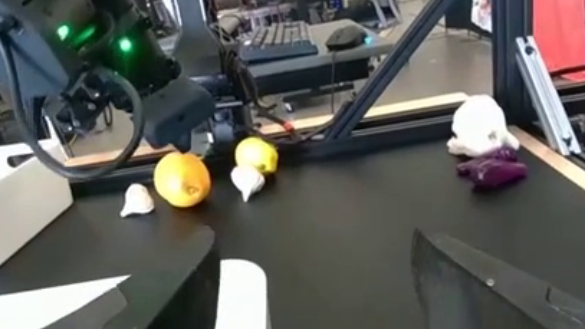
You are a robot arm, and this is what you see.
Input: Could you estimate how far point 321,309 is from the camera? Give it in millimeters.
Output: 324
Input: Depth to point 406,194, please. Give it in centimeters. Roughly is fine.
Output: 46
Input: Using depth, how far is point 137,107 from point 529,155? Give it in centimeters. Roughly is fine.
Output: 40
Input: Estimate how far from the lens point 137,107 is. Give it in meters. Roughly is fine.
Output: 0.34
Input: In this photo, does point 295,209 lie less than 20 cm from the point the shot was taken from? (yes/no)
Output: No.
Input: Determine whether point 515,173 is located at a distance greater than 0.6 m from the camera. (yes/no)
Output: No.
